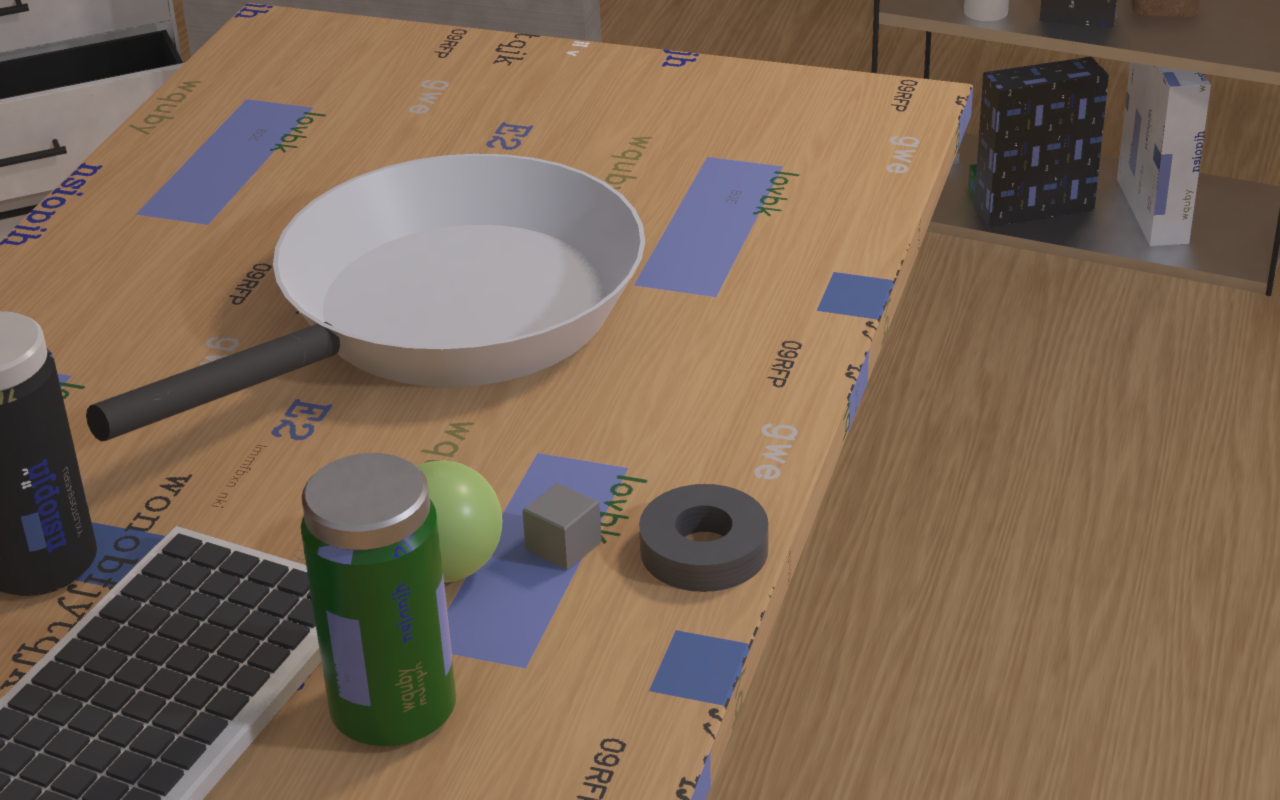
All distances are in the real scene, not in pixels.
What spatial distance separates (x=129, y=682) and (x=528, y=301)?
415mm

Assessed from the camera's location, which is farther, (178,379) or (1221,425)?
(1221,425)

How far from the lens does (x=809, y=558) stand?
100.08 inches

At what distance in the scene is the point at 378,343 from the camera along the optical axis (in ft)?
4.285

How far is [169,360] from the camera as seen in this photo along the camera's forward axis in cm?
137.8

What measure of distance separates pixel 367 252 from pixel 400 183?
54 mm

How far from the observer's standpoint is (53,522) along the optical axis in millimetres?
1167

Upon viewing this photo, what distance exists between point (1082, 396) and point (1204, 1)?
604 millimetres

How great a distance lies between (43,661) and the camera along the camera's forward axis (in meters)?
1.129

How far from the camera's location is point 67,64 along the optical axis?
121.48 inches

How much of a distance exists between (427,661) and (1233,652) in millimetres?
1536

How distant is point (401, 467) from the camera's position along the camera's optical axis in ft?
3.413

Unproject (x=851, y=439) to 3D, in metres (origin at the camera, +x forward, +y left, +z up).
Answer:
(2.729, -0.267, -0.050)

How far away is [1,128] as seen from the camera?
291.0cm

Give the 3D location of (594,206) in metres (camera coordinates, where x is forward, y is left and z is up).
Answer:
(1.458, 0.031, 0.131)

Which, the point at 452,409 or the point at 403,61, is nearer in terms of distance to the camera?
the point at 452,409

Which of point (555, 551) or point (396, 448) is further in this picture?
point (396, 448)

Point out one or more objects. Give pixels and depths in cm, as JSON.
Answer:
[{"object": "jar", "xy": [378, 598], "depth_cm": 102.6}, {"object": "block", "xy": [562, 526], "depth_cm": 118.1}]
